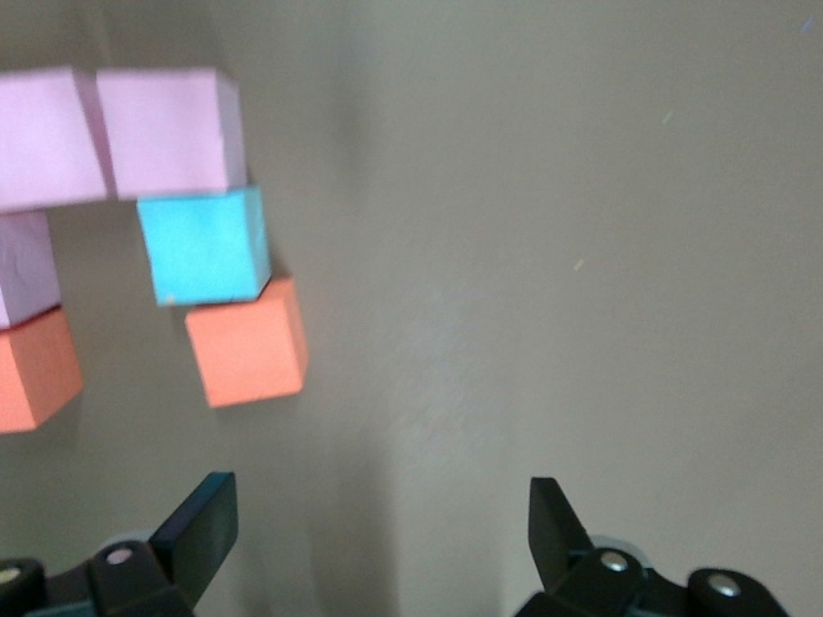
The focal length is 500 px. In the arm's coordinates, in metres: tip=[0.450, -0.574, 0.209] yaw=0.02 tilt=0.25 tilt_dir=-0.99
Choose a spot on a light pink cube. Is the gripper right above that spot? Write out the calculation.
Light pink cube: pixel (55, 160)
Going straight down, the gripper lands at: (361, 314)
Gap right in the picture ≈ -0.159 m
Gap up in the picture ≈ 0.113 m
Picture right, in the arm's axes = (cos(yaw), sin(yaw)) = (cos(0.02), sin(0.02)) = (1.000, 0.020)
Picture up, in the arm's axes = (-sin(yaw), cos(yaw)) = (-0.020, 1.000)
Move = gap right × picture right + gap up × picture up = -0.159 × (1.000, 0.020) + 0.113 × (-0.020, 1.000) = (-0.161, 0.110) m
Goal = tip + move = (0.450, -0.574) + (-0.161, 0.110) = (0.289, -0.464) m
Length of the move = √((-0.161)² + 0.110²) = 0.195 m
Lined up (within 0.02 m)? 0.195 ≥ 0.02, so no
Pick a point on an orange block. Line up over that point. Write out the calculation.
Orange block: pixel (250, 343)
Going straight down, the gripper lands at: (361, 314)
Gap right in the picture ≈ -0.071 m
Gap up in the picture ≈ 0.001 m
Picture right, in the arm's axes = (cos(yaw), sin(yaw)) = (cos(0.02), sin(0.02)) = (1.000, 0.020)
Picture up, in the arm's axes = (-sin(yaw), cos(yaw)) = (-0.020, 1.000)
Move = gap right × picture right + gap up × picture up = -0.071 × (1.000, 0.020) + 0.001 × (-0.020, 1.000) = (-0.071, 0.000) m
Goal = tip + move = (0.450, -0.574) + (-0.071, 0.000) = (0.379, -0.574) m
Length of the move = √((-0.071)² + 0.000²) = 0.071 m
Lined up before moving (within 0.02 m)? 0.071 ≥ 0.02, so no
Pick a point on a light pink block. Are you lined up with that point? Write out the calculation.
Light pink block: pixel (172, 121)
Going straight down, the gripper lands at: (361, 314)
Gap right in the picture ≈ -0.096 m
Gap up in the picture ≈ 0.131 m
Picture right, in the arm's axes = (cos(yaw), sin(yaw)) = (cos(0.02), sin(0.02)) = (1.000, 0.020)
Picture up, in the arm's axes = (-sin(yaw), cos(yaw)) = (-0.020, 1.000)
Move = gap right × picture right + gap up × picture up = -0.096 × (1.000, 0.020) + 0.131 × (-0.020, 1.000) = (-0.099, 0.129) m
Goal = tip + move = (0.450, -0.574) + (-0.099, 0.129) = (0.351, -0.445) m
Length of the move = √((-0.099)² + 0.129²) = 0.163 m
Lined up (within 0.02 m)? 0.163 ≥ 0.02, so no
